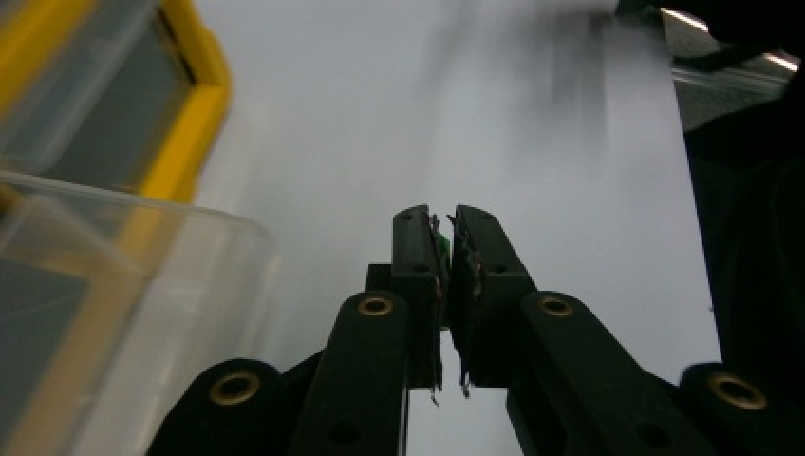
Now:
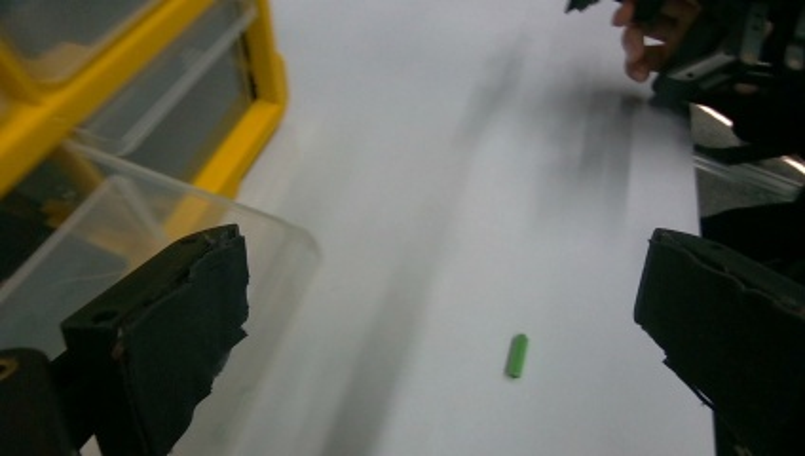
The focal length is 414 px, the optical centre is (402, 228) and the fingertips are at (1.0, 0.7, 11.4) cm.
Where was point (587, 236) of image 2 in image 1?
[569, 172]
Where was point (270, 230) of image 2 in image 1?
[231, 230]
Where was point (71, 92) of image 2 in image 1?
out of view
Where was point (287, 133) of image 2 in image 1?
[239, 117]
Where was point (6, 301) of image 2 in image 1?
out of view
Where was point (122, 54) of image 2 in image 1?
[8, 55]
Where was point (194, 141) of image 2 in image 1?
[134, 142]
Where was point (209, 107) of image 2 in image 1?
[142, 101]
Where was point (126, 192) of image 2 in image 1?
[55, 212]
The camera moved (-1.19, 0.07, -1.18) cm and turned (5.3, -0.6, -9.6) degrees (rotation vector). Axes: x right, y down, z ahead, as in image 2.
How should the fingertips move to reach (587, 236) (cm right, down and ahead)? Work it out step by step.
Same point in image 1: (569, 172)
Lens distortion: small
Corrected for the turn = (569, 172) rotated by (-5.3, 0.6, 9.6) degrees = (577, 239)
Shift in x = 577 - 587 = -10 px
Pixels from centre = 577 - 402 = 175 px
Depth = (focal length · move right - pixels from centre · move ahead) / shift = (414 · (-1.19) - 175 · (-1.18)) / (-10) = (-492.66 - (-206.5)) / (-10) = -286.16 / (-10) = 28.6 cm
Right of the camera = (x - centre x) · depth / focal length = (587 - 402) · 28.6 / 414 = 12.8 cm
Down from the camera = (y - centre y) · depth / focal length = (236 - 228) · 28.6 / 414 = 0.6 cm
From the fingertips = (right, down, depth) - fingertips = (12.8, 0.6, 28.6) - (1.0, 0.7, 11.4) = (11.8, -0.1, 17.2) cm
Would the fingertips close on that exact spot? no
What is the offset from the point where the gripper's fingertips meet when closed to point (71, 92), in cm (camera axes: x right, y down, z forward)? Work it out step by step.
Same point in image 1: out of view, so can't triangulate
Estimated depth ≈ 13.7 cm
Right of the camera ≈ -11.1 cm
Down from the camera ≈ -4.6 cm
From the fingertips = (right, down, depth) - fingertips = (-11.1, -4.6, 13.7) - (1.0, 0.7, 11.4) = (-12.1, -5.3, 2.3) cm
Would the fingertips close on that exact spot? no
